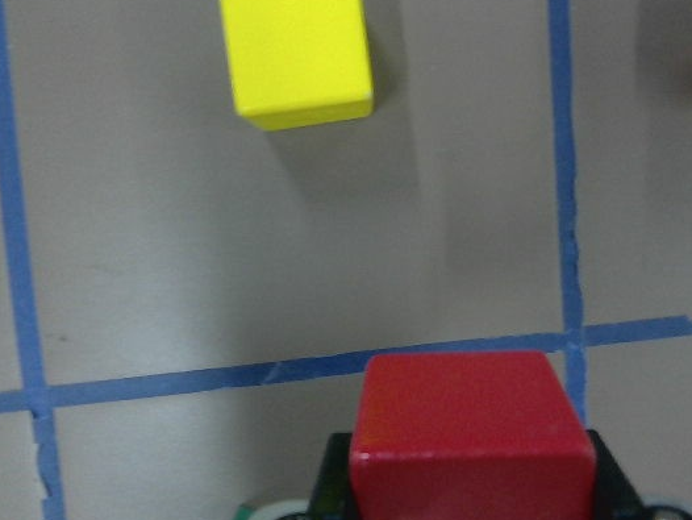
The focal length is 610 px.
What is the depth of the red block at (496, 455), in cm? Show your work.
True size ≈ 4.9 cm
Opposite edges: (351, 455), (593, 455)
Size in the image = 593 − 351 = 242 px
Depth = focal length × true size / size in the image = 610 × 4.9 / 242 = 12.4 cm
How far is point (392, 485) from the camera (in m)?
0.121
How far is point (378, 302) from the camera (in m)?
0.275
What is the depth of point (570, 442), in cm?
12.3
